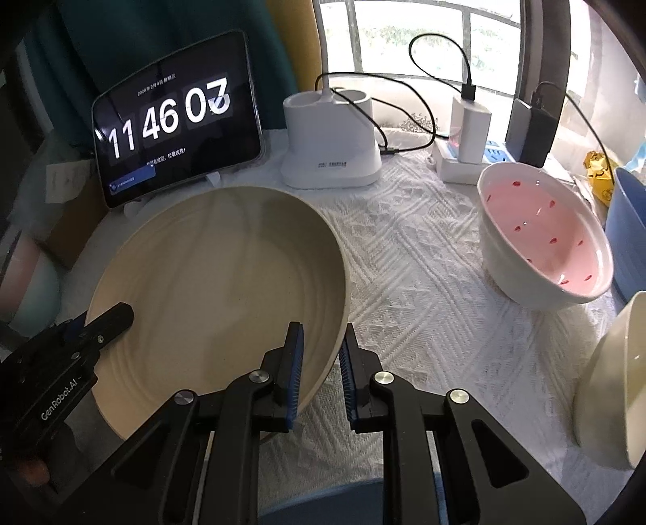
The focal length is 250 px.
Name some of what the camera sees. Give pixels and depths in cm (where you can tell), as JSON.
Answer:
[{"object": "clock", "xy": [177, 116], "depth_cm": 21.9}, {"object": "tablecloth", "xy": [423, 283], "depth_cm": 15.6}, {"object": "cream bowl", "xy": [614, 384]}, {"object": "large cream plate", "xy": [217, 283], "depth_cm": 16.2}, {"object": "blue basin", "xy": [630, 225]}]

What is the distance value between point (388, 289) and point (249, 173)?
0.20m

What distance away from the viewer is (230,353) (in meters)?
0.13

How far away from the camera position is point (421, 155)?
0.24 metres

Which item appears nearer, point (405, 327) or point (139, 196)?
point (405, 327)

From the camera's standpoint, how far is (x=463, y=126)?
167 millimetres

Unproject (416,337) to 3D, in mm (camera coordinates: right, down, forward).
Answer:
(58, 43, 135)

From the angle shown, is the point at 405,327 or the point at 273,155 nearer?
the point at 405,327

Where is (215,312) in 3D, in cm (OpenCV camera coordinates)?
(-6.7, 3.2, 15.1)

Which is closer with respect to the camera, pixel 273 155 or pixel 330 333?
pixel 330 333

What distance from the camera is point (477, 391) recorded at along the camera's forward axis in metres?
0.11

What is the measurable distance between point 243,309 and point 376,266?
9.3 cm

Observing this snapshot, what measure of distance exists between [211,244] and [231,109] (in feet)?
0.54

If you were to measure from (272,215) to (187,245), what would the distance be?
0.07 metres

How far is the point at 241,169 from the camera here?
0.26m

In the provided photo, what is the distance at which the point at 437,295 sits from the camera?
14.9 centimetres

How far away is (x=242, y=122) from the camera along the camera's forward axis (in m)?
0.23

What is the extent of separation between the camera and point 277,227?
16.7 cm
